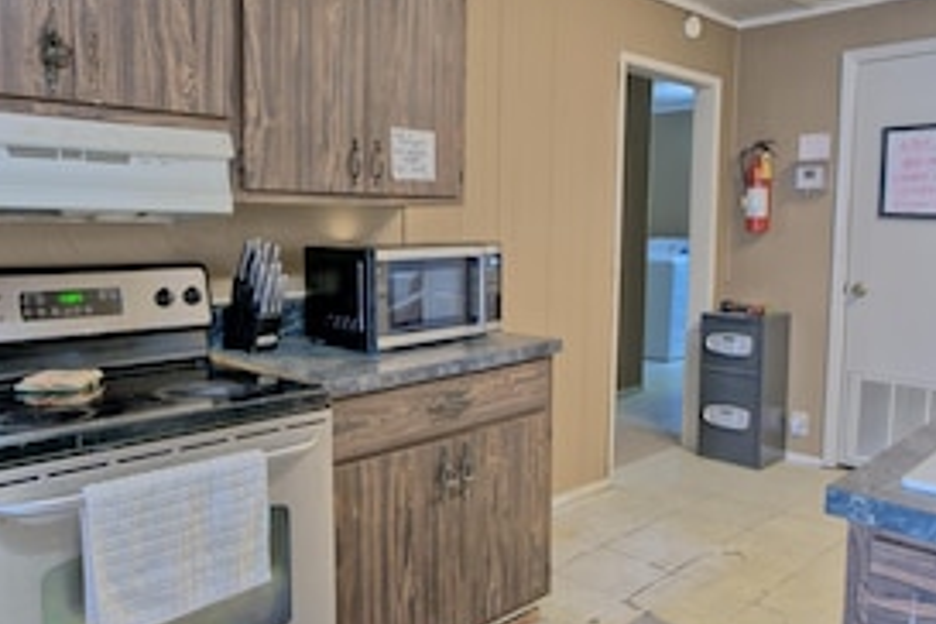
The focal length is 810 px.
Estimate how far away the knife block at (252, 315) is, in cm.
225.2
